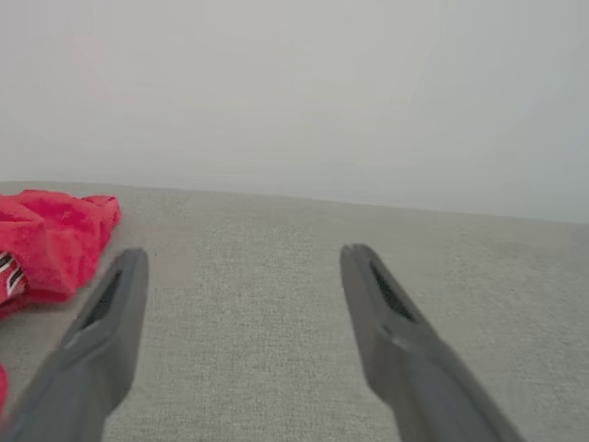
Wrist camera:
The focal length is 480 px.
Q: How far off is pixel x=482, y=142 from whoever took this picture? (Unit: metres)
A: 0.678
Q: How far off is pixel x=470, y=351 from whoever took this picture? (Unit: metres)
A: 0.313
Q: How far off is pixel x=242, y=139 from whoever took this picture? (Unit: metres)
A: 0.635
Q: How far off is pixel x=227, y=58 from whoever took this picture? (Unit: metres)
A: 0.587
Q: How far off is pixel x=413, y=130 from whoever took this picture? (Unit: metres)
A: 0.658
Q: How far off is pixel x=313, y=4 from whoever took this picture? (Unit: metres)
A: 0.572
